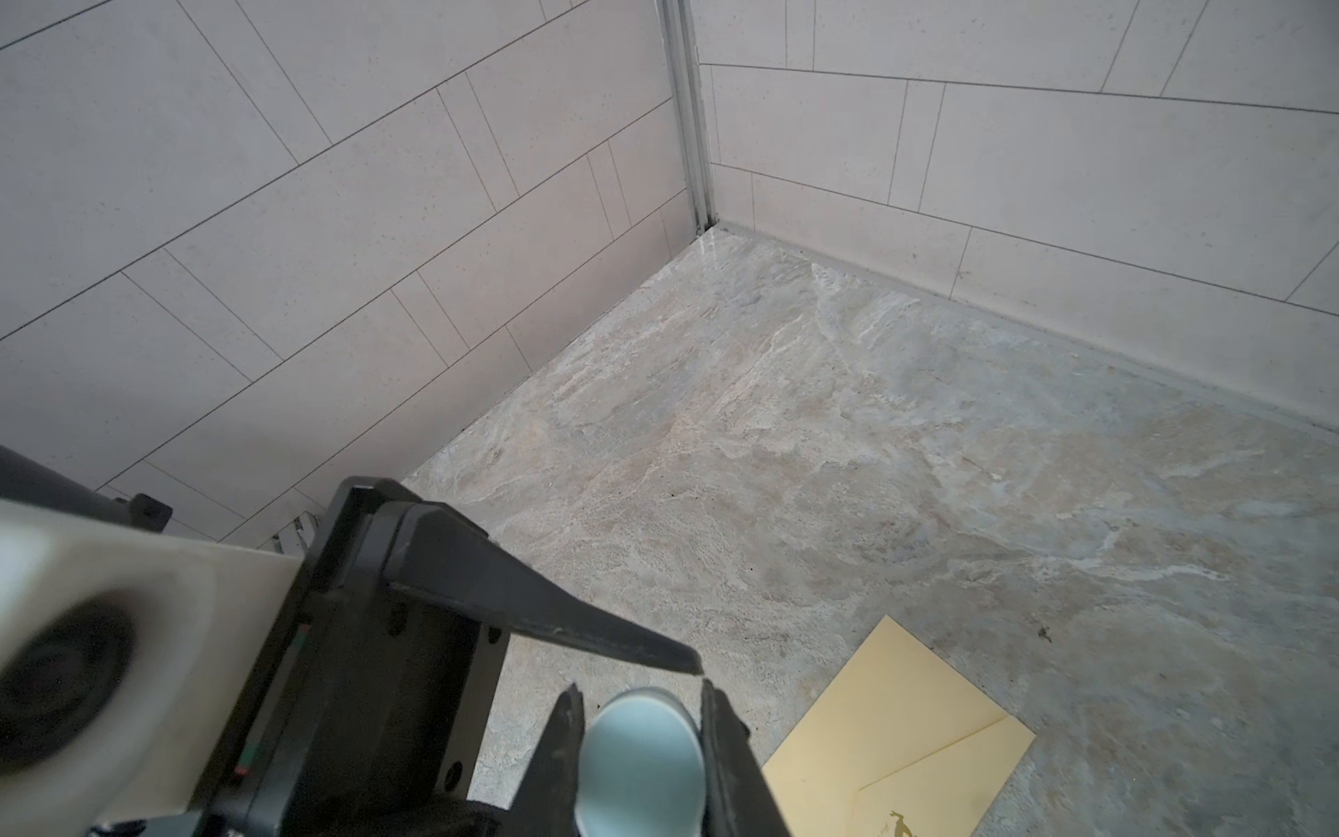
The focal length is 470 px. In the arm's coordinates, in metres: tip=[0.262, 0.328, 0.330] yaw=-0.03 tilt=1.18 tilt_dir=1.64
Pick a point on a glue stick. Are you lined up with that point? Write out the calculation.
Glue stick: at (641, 757)
Spot straight below the gripper: (640, 720)
Offset right in the picture ≈ 0.003 m
Offset up in the picture ≈ -0.008 m
Picture right, in the arm's axes = (cos(yaw), sin(yaw)) = (cos(-0.03), sin(-0.03)) = (1.000, -0.030)
Picture up, in the arm's axes = (-sin(yaw), cos(yaw)) = (0.030, 1.000)
Move = offset right × picture right + offset up × picture up = 0.003 × (1.000, -0.030) + (-0.008) × (0.030, 1.000) = (0.003, -0.008) m
Goal = tip + move = (0.262, 0.328) + (0.003, -0.008) = (0.265, 0.320) m
Length of the move = √(0.003² + (-0.008)²) = 0.009 m
Lined up (within 0.02 m)? 0.009 < 0.02, so yes
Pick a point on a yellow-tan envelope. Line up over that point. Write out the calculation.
Yellow-tan envelope: at (906, 731)
Spot straight below the gripper: (640, 720)
Offset right in the picture ≈ 0.116 m
Offset up in the picture ≈ 0.049 m, after correcting for the viewing angle (in raw pixels, the point is below the landing spot)
Picture right, in the arm's axes = (cos(yaw), sin(yaw)) = (cos(-0.03), sin(-0.03)) = (1.000, -0.030)
Picture up, in the arm's axes = (-sin(yaw), cos(yaw)) = (0.030, 1.000)
Move = offset right × picture right + offset up × picture up = 0.116 × (1.000, -0.030) + 0.049 × (0.030, 1.000) = (0.117, 0.046) m
Goal = tip + move = (0.262, 0.328) + (0.117, 0.046) = (0.379, 0.374) m
Length of the move = √(0.117² + 0.046²) = 0.126 m
Lined up before the move (within 0.02 m)? 0.126 ≥ 0.02, so no
